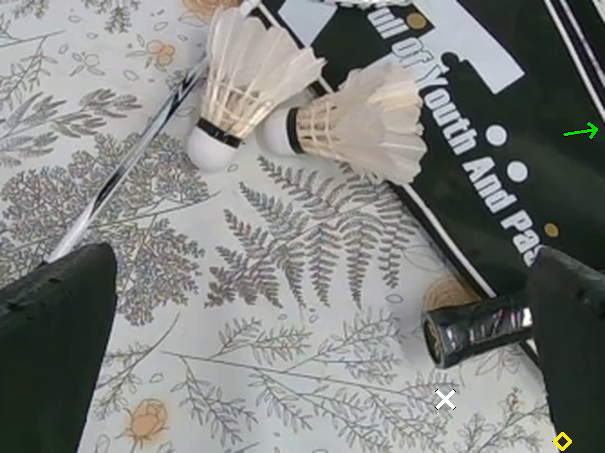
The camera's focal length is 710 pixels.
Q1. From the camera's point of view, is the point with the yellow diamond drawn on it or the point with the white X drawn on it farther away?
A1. Of the point with the white X drawn on it and the point with the yellow diamond drawn on it, the one farther from the camera is the point with the white X drawn on it.

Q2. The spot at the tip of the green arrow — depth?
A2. Relative to the camera, the spot at the tip of the green arrow sits at a depth of 0.414m.

